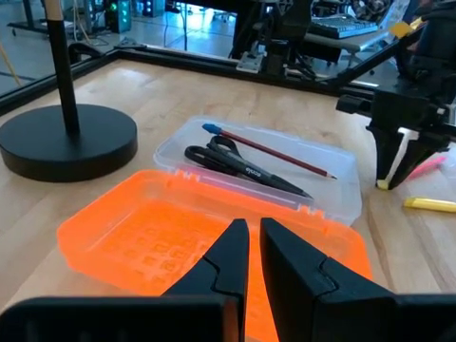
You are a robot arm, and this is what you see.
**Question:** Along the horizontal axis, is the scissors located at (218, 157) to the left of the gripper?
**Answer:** Yep

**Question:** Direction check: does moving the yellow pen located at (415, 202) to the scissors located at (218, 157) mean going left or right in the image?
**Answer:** left

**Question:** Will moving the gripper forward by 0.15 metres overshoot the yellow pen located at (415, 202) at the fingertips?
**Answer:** Nope

